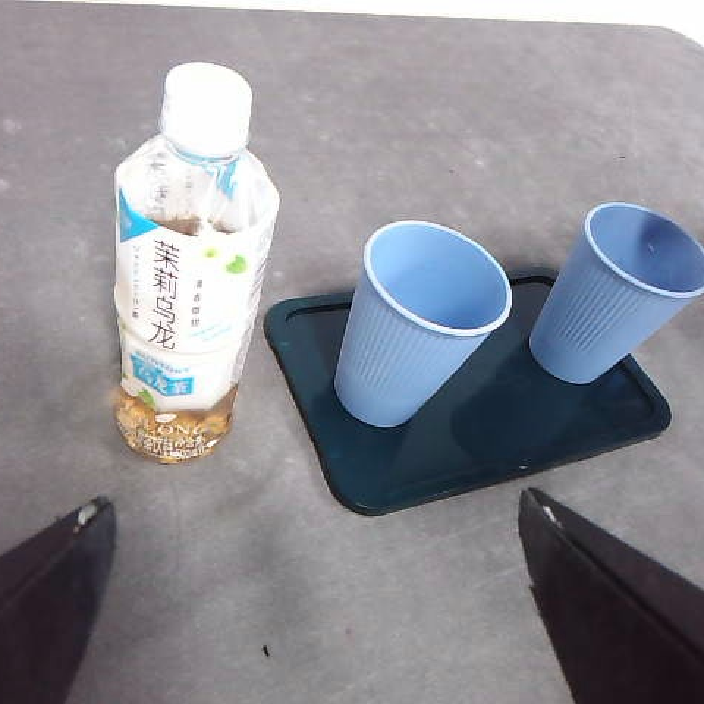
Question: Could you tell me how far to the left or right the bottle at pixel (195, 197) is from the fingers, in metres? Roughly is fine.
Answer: It's 0.05 metres left.

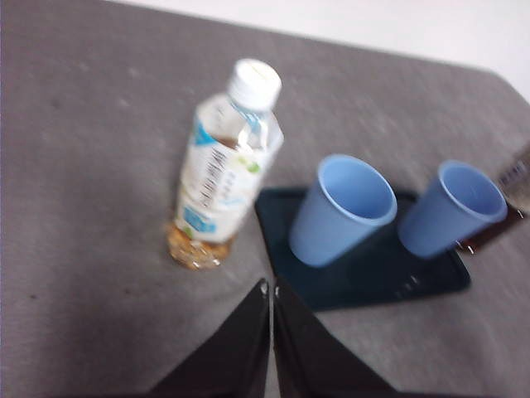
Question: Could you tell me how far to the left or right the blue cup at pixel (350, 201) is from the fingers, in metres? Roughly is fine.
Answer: It's 0.09 metres right.

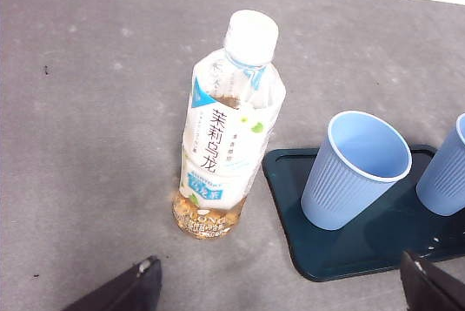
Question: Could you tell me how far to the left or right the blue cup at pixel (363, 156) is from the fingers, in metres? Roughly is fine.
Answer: It's 0.08 metres right.

